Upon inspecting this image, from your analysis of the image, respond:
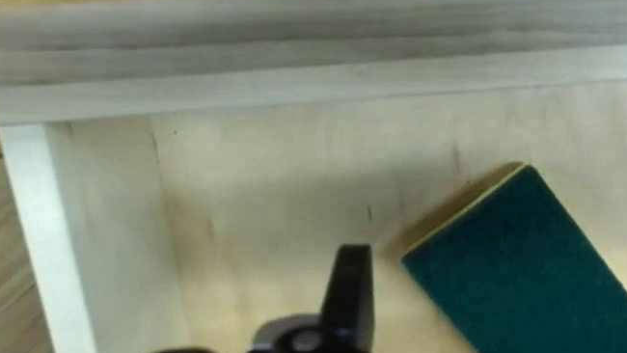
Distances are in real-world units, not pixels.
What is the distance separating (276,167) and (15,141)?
0.113 metres

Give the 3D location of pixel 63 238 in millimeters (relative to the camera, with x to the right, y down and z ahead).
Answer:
(-74, 19, 227)

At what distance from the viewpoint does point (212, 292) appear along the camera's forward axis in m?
0.327

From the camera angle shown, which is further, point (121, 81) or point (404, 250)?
point (404, 250)

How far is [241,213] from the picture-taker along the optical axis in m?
0.315

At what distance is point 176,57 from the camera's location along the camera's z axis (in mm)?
191

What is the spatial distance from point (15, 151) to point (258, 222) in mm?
117

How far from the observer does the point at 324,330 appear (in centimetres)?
11.6

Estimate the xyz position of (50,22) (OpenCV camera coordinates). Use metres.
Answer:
(-0.065, -0.038, 0.190)

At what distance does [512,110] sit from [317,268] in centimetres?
11.1

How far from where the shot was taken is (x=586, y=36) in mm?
178

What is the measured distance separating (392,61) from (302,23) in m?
0.025

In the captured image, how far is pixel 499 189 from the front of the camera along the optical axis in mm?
285

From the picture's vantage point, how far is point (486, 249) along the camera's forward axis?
0.945 ft

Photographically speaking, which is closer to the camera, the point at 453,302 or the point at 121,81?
the point at 121,81

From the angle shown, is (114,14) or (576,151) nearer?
(114,14)

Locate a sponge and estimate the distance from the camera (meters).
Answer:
(533,294), 0.290 meters

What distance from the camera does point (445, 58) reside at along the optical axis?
186 mm
